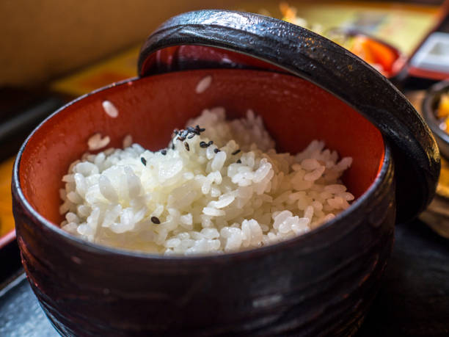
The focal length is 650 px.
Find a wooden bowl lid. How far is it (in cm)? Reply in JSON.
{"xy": [312, 67], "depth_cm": 22.2}
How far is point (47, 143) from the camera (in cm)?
25.6
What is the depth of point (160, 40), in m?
0.257
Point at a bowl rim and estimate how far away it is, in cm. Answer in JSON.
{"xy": [173, 258], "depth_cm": 19.0}
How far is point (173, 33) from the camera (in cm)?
24.9
